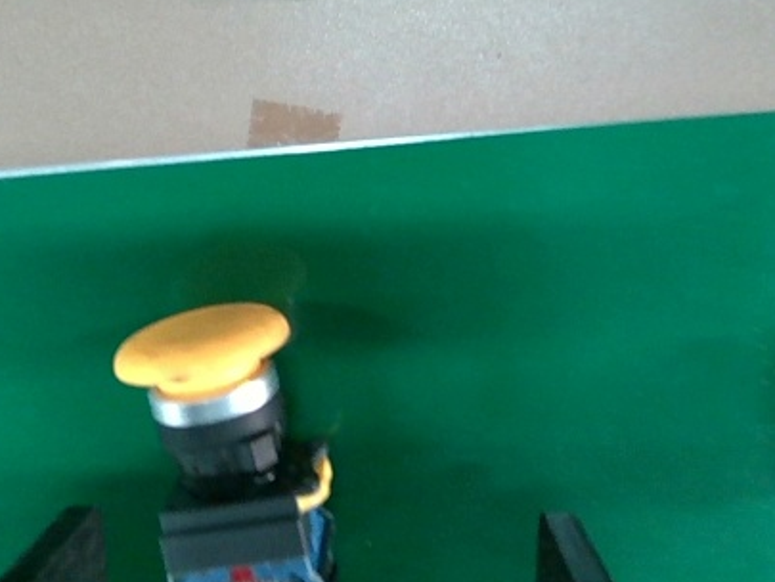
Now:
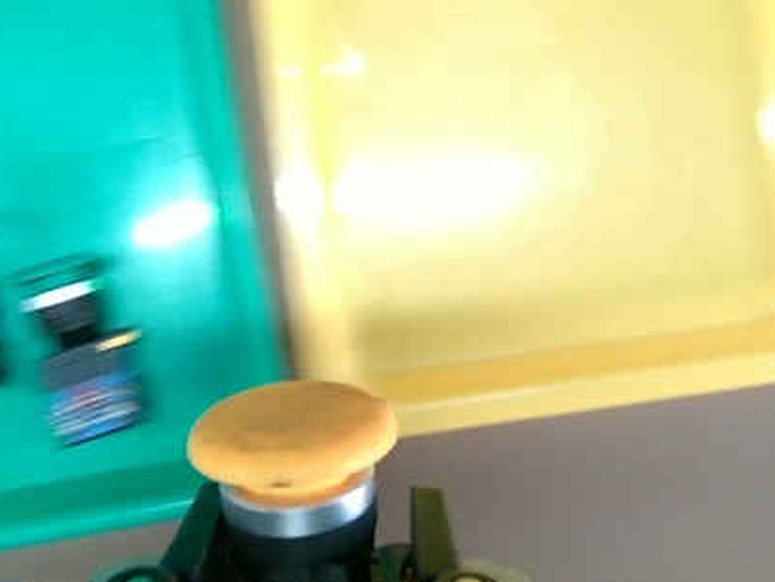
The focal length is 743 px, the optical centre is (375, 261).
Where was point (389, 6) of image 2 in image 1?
out of view
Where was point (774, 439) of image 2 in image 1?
out of view
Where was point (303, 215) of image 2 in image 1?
out of view
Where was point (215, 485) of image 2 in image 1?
on the gripper
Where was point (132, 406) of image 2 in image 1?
out of view
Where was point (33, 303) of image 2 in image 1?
out of view
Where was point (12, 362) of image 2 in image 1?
out of view
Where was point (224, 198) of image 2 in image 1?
out of view
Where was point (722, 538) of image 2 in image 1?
out of view
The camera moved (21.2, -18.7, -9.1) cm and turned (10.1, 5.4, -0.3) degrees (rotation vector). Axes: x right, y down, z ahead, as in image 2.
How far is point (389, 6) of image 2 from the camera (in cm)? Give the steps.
Match in image 1: out of view, so can't triangulate
Depth by eye ≈ 34.7 cm
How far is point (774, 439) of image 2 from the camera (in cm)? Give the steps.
Match in image 1: out of view, so can't triangulate
Depth by eye ≈ 36.0 cm
